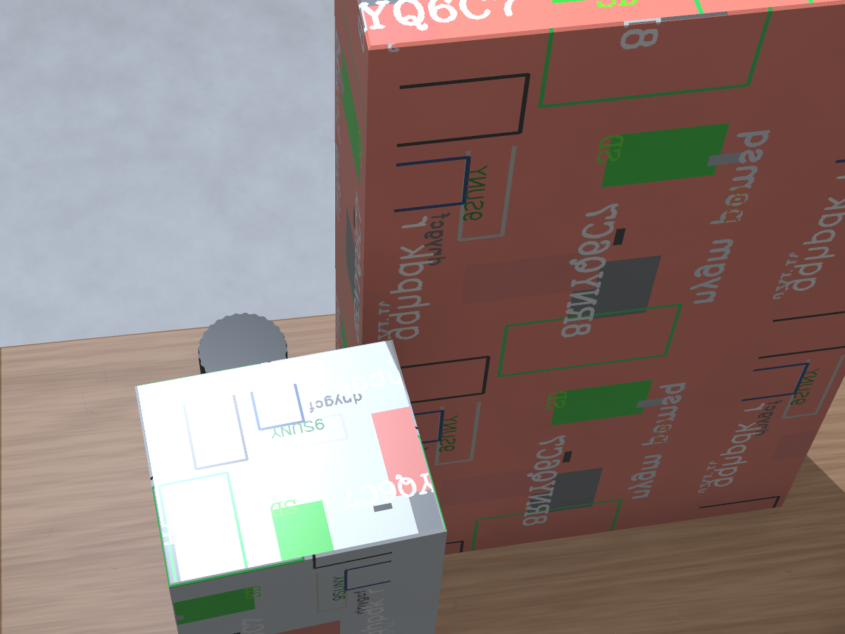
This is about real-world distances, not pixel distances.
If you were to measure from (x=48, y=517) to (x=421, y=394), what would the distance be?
0.653 feet

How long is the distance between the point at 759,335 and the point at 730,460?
0.091 m

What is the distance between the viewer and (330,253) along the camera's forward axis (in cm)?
181.5

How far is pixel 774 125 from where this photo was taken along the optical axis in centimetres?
46.0

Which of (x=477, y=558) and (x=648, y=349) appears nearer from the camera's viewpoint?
(x=648, y=349)

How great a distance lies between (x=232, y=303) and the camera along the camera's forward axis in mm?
1768

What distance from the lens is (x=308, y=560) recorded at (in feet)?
1.439

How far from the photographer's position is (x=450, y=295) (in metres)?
0.501

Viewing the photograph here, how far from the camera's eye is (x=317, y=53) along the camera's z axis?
1.998 metres

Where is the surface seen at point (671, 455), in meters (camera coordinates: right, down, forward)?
(0.098, 0.054, 0.618)

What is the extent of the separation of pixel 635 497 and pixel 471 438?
0.098 meters

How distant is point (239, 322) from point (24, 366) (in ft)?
0.320

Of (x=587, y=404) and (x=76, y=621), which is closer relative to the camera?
(x=587, y=404)

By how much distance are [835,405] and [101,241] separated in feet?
4.079

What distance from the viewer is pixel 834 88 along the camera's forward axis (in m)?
0.451

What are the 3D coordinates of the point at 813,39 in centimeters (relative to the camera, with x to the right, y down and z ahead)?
(10.8, -7.6, 43.2)

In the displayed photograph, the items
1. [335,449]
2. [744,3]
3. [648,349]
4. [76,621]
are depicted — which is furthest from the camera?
[76,621]

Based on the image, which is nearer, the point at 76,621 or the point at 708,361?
the point at 708,361

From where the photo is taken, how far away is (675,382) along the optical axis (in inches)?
22.50

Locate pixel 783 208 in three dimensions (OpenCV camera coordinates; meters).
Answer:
(0.114, -0.034, 0.495)

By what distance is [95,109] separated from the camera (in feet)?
6.322

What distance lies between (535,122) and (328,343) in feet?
0.957

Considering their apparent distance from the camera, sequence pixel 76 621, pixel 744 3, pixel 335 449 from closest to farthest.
1. pixel 744 3
2. pixel 335 449
3. pixel 76 621
